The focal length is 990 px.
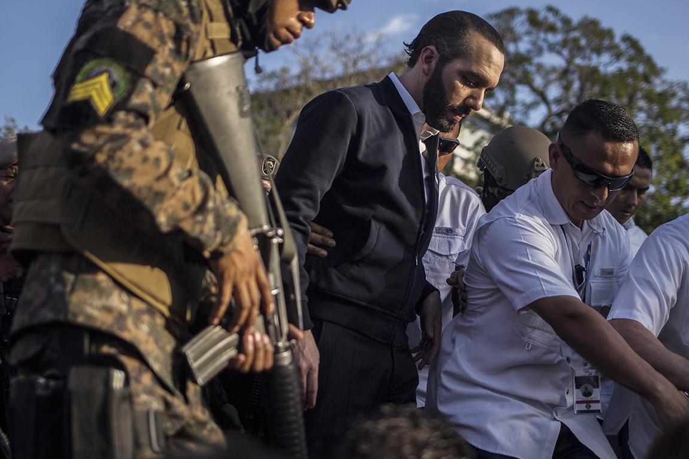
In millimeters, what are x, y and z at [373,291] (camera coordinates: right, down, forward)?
(100, 214, 3418)

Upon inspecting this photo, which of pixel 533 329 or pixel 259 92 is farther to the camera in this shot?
pixel 259 92

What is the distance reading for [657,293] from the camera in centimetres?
353

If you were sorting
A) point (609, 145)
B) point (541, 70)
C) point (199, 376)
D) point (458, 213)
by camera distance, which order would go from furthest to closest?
point (541, 70)
point (458, 213)
point (609, 145)
point (199, 376)

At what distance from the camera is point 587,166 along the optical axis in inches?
141

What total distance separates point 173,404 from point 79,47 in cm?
78

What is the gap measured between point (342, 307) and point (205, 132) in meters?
1.19

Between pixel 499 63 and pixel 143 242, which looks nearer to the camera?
pixel 143 242

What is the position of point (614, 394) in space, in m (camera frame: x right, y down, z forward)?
(1.06, 0.65, 3.87)

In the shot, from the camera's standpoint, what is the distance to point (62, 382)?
208 cm

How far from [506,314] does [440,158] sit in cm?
173

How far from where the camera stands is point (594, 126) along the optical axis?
140 inches

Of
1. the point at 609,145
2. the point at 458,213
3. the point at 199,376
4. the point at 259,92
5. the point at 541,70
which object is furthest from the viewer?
the point at 259,92

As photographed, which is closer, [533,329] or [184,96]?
[184,96]

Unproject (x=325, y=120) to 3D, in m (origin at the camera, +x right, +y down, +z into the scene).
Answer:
(-0.06, -0.36, 3.34)

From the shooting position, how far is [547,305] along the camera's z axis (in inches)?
132

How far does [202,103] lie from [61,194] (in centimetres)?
38

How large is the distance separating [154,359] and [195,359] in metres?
0.09

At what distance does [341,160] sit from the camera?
3334 mm

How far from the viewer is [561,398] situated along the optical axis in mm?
3496

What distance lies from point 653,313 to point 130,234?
6.80 ft

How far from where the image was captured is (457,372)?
357 centimetres

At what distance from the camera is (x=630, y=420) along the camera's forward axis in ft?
12.1
